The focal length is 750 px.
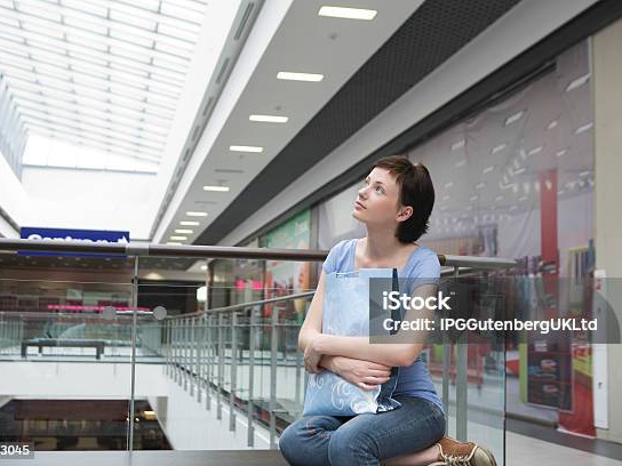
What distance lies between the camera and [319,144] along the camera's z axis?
1295cm

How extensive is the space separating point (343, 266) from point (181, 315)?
1386 millimetres

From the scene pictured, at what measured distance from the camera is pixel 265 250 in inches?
135

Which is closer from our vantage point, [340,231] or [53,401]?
[53,401]

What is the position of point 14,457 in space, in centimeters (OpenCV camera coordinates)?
(-120, 91, 303)

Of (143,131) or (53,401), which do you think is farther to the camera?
(143,131)

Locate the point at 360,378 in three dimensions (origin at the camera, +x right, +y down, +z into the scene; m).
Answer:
(0.14, 0.41, 2.10)

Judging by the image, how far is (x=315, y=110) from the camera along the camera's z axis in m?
10.5

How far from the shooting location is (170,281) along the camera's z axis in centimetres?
323

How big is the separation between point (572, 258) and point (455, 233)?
253 centimetres

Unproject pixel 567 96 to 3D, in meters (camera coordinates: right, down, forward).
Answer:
(2.27, -1.21, 6.64)

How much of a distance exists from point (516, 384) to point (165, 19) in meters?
9.08

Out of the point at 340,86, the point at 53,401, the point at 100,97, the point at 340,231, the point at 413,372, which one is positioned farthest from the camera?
the point at 100,97

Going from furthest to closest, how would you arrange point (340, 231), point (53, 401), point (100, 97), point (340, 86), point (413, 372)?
1. point (100, 97)
2. point (340, 231)
3. point (340, 86)
4. point (53, 401)
5. point (413, 372)

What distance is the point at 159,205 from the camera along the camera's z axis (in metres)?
24.7

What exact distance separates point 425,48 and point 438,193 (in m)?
1.98

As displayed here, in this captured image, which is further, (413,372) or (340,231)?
(340,231)

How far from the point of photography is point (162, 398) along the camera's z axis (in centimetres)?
343

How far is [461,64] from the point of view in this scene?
8.49 metres

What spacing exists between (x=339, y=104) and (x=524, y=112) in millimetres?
3606

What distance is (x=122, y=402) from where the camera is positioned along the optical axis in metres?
3.23

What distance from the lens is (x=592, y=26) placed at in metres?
6.21

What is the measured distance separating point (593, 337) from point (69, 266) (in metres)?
2.88
